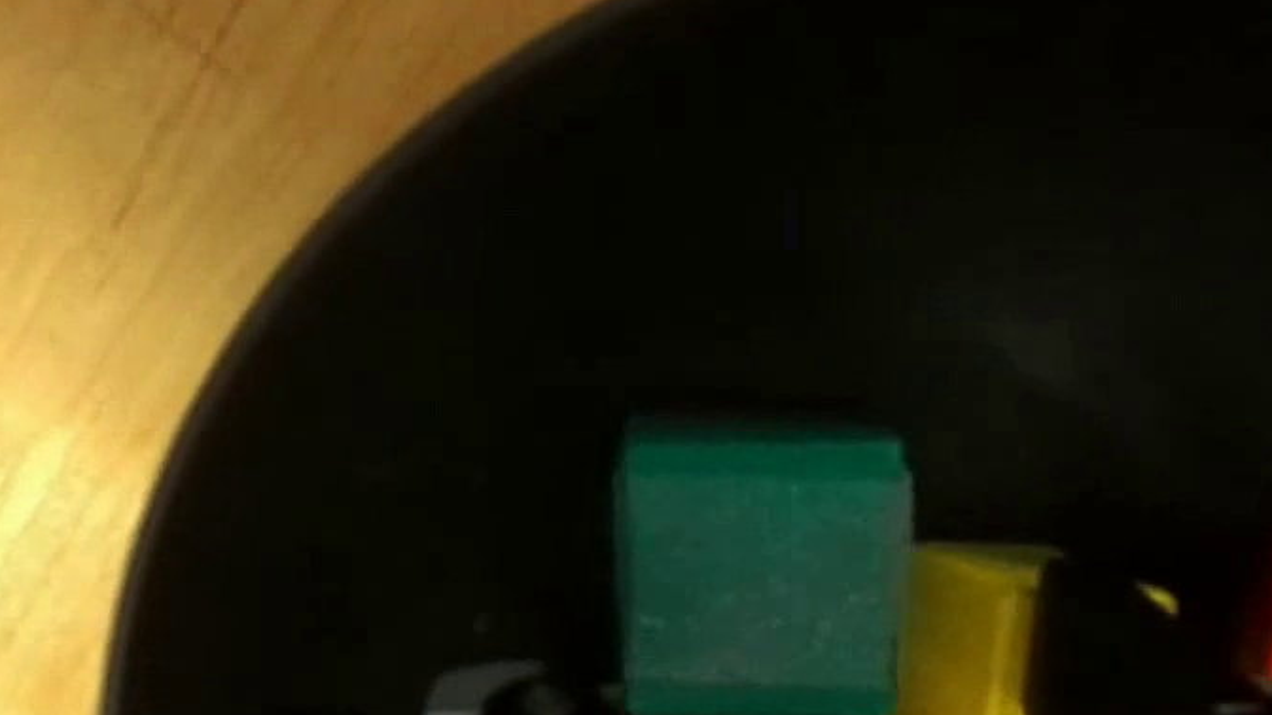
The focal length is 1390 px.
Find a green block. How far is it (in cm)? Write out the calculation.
Pixel: (767, 509)
Edge pixels: (618, 570), (906, 573)
Size in the image = sqrt((906 - 618)^2 + (573 - 570)^2) = 288 px
Physical size ≈ 3.3 cm
Distance from the camera = focal length * physical size / size in the image = 1390 * 3.3 / 288 = 15.9 cm
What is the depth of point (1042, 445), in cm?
17.9
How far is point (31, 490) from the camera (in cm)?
19.1
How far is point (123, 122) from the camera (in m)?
0.176
